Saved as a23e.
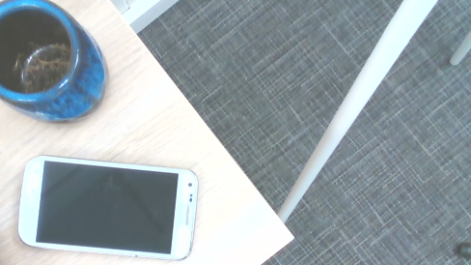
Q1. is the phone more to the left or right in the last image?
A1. left

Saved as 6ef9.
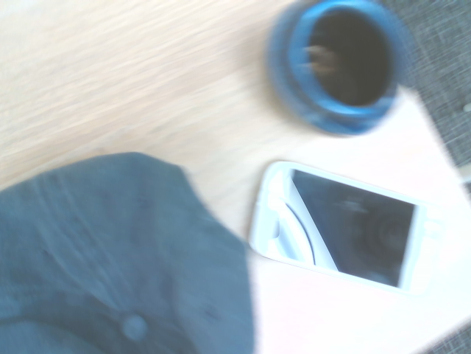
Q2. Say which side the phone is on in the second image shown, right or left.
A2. right

